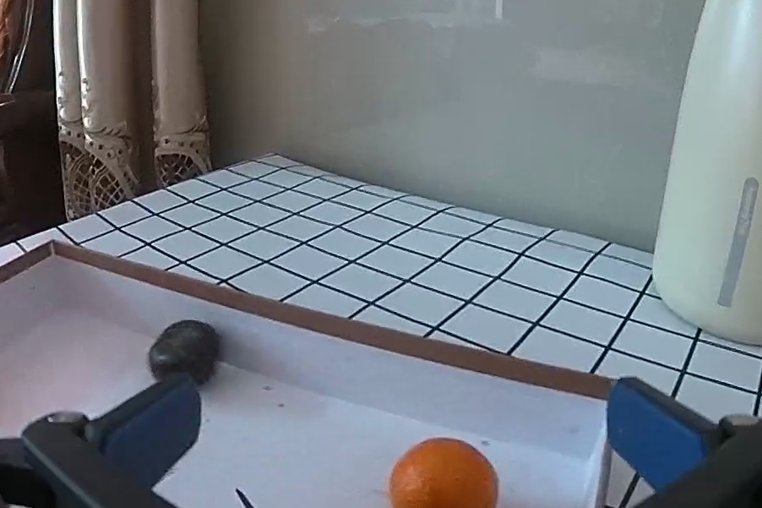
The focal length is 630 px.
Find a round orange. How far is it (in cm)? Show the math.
Position in the image: (443, 487)
Edges: (389, 488), (498, 488)
Apparent span = 498 - 389 = 109 px
Real span ~ 3.9 cm
Depth = focal length * real span / apparent span = 630 * 3.9 / 109 = 22.5 cm
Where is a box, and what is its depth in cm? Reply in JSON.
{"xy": [311, 403], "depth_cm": 29.5}
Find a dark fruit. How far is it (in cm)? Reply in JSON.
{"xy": [189, 346], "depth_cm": 29.6}
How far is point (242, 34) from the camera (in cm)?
68.4
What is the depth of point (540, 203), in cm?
53.7
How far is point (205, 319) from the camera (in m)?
0.314
